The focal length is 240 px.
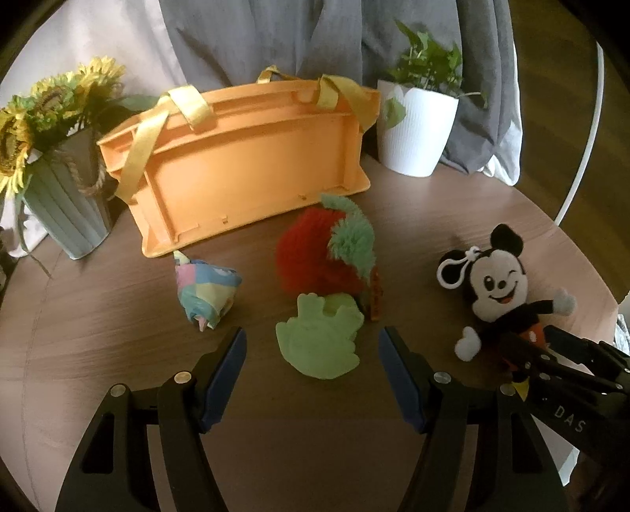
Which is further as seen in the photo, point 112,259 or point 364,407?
point 112,259

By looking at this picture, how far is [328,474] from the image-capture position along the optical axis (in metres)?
0.105

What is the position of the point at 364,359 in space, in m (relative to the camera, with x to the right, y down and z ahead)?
(0.037, 0.065, 0.159)

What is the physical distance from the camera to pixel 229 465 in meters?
0.105

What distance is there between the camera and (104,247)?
239 millimetres

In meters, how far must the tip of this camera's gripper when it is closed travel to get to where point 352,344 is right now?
0.026

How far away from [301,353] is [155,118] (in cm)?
19.8

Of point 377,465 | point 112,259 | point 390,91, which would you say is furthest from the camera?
point 390,91

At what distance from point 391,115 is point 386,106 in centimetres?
2.3

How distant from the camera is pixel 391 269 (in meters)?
0.218

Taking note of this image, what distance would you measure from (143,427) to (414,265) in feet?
0.782

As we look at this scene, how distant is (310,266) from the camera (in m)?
0.158

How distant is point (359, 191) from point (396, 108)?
0.132m

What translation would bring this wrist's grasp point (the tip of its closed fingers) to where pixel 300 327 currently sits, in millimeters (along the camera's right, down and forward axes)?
(-7, 1, 13)

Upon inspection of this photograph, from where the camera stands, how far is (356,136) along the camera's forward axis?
23.5 cm

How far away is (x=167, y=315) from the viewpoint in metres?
0.178

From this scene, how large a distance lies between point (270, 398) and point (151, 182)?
19.3cm

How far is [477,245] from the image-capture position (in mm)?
248

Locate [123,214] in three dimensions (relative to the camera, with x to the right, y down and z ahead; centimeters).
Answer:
(-29.8, -8.5, 29.1)

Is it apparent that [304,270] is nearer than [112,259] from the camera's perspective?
Yes

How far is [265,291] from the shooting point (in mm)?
198

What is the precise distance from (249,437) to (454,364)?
15.5 cm

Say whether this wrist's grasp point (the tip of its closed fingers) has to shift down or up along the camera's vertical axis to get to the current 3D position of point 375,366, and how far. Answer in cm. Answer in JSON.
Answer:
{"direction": "down", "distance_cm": 3.5}

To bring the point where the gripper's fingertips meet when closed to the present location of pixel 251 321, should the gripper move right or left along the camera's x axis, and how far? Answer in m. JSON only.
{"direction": "left", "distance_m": 0.046}

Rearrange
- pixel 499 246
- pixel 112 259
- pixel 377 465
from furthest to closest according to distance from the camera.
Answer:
pixel 112 259 > pixel 499 246 > pixel 377 465

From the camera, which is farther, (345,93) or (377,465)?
(345,93)

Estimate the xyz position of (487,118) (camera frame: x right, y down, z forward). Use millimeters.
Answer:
(336, -287, 306)
